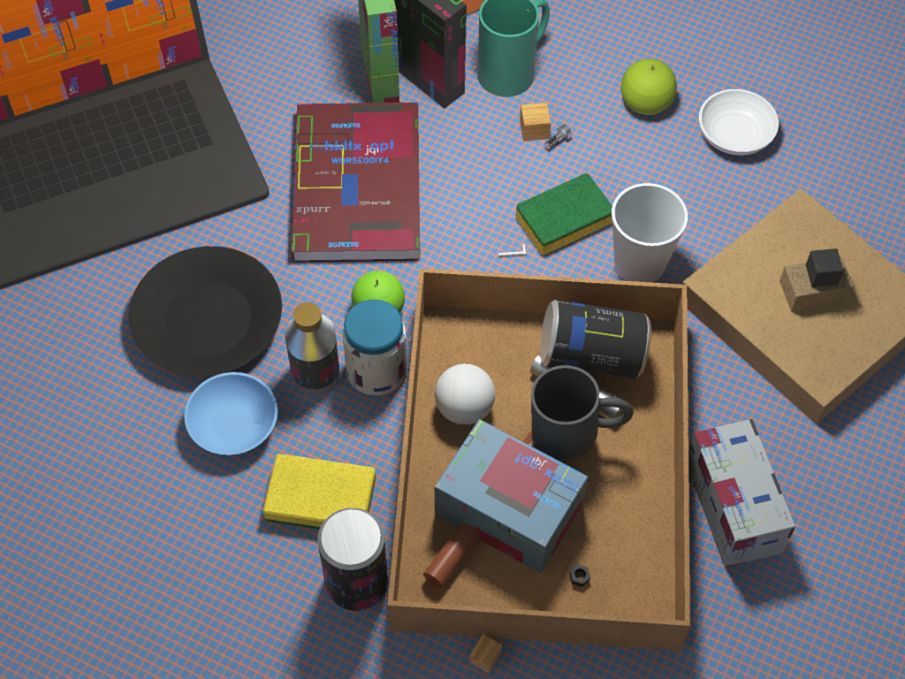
In the actual world, the laptop seen at (110,131) is how far from the nut seen at (580,581)?
Answer: 2.7 feet
How far from the camera would you say the bottle seen at (312,350) is?
Answer: 5.4 feet
Estimate how far the ball seen at (465,393) lies from the bottle seen at (312,350) in the physical scene.
Answer: 0.6 feet
